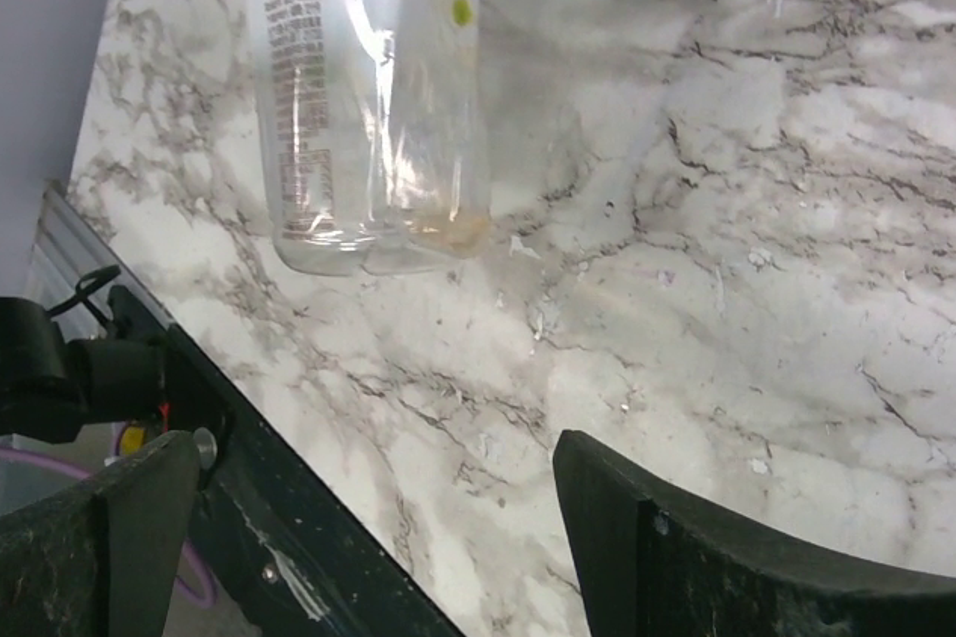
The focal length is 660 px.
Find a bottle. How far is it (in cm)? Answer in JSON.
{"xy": [363, 59], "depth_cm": 16.0}
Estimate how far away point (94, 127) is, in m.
0.58
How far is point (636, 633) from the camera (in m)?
0.10
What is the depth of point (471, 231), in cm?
18.3
